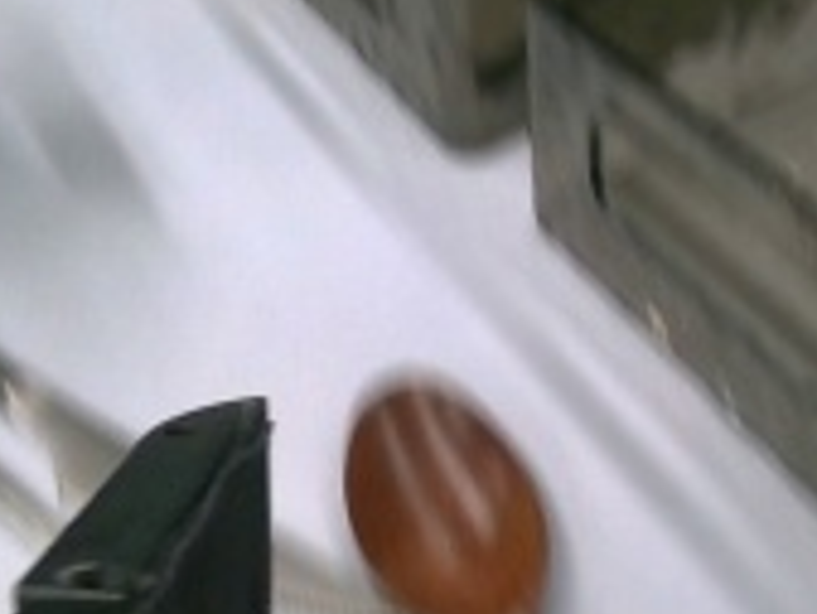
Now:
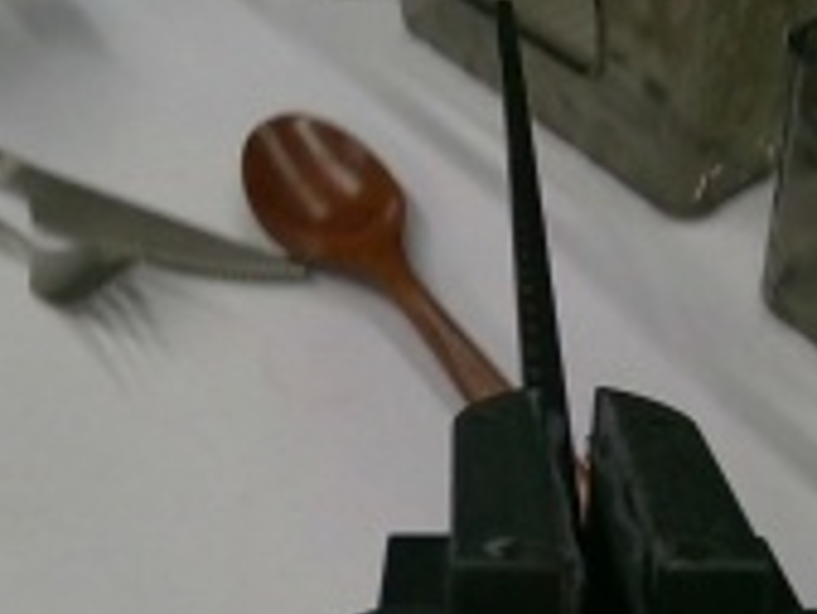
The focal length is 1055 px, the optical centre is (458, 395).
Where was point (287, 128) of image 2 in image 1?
[407, 409]
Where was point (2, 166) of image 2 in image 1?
[25, 400]
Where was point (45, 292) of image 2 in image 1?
hidden
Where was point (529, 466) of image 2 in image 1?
on the gripper
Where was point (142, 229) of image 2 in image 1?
hidden
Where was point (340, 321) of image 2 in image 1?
out of view
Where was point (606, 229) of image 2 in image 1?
out of view
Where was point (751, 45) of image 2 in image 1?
out of view
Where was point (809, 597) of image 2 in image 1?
out of view
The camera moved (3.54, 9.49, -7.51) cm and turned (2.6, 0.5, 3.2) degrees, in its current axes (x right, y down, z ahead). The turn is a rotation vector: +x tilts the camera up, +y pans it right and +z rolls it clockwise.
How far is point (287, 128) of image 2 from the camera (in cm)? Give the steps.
Same point in image 1: (407, 409)
Lens distortion: small
Without the rotation = (407, 409) rotated by (-2.6, -0.5, -3.2) degrees = (400, 460)
Parallax in y = 460 - 128 = 332 px
Pixels from centre = 460 - 395 = 65 px
Depth = (focal length · move down - pixels from centre · move ahead) / parallax = (1055 · 9.49 - 65 · (-7.51)) / 332 = (10011.95 - (-488.15)) / 332 = 10500.1 / 332 = 31.6 cm
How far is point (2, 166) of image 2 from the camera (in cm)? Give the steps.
Same point in image 1: (25, 400)
Lens distortion: small
Without the rotation = (25, 400) rotated by (-2.6, -0.5, -3.2) degrees = (16, 473)
Parallax in y = 473 - 166 = 307 px
Pixels from centre = 473 - 395 = 78 px
Depth = (focal length · move down - pixels from centre · move ahead) / parallax = (1055 · 9.49 - 78 · (-7.51)) / 307 = (10011.95 - (-585.78)) / 307 = 10597.73 / 307 = 34.5 cm
